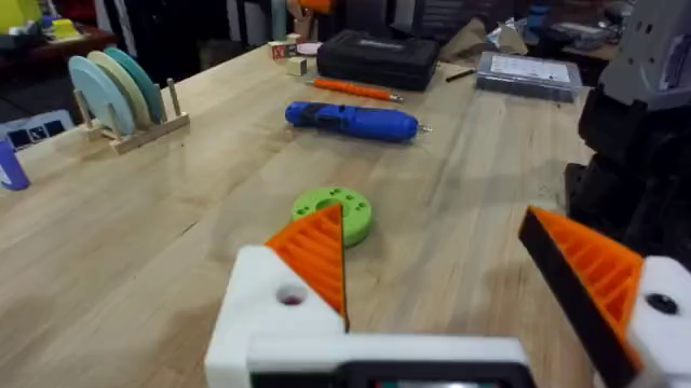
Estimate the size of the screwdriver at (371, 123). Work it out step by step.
True size ≈ 23.6 cm
Edges: (285, 114), (430, 130)
Apparent size = sqrt((430 - 285)^2 + (130 - 114)^2) = 146 px
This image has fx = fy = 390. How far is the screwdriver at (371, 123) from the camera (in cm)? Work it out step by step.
Distance = focal length * true size / apparent size = 390 * 23.6 / 146 = 63.0 cm
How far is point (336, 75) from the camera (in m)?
0.81
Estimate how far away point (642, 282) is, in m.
0.14
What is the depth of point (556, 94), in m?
0.76
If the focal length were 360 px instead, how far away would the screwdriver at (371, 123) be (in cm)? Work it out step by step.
Distance = focal length * true size / apparent size = 360 * 23.6 / 146 = 58.2 cm
